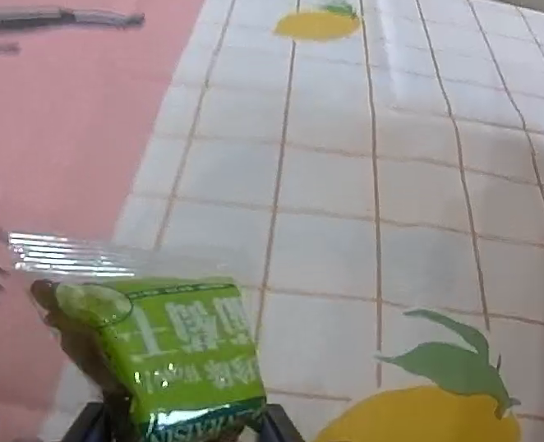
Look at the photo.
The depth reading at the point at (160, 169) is 30 centimeters.
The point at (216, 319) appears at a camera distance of 13 centimeters.
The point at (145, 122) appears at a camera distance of 33 centimeters.
